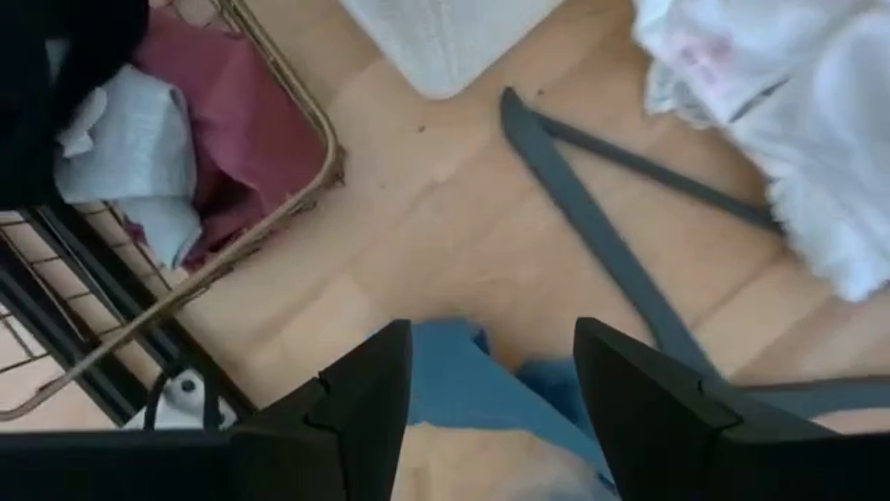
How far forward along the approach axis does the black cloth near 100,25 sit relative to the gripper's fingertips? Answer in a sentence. The gripper's remaining advance to be level with the black cloth near 100,25 is 6.7 in.
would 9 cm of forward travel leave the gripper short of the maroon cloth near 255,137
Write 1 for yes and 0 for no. 1
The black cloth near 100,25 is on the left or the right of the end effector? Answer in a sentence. The side of the gripper that the black cloth near 100,25 is on is the left.
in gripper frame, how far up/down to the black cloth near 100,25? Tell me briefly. Move the gripper 3.5 in up.
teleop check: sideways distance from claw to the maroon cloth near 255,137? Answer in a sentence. Measured sideways from the fingers, the position of the maroon cloth near 255,137 is 4.6 in to the left.
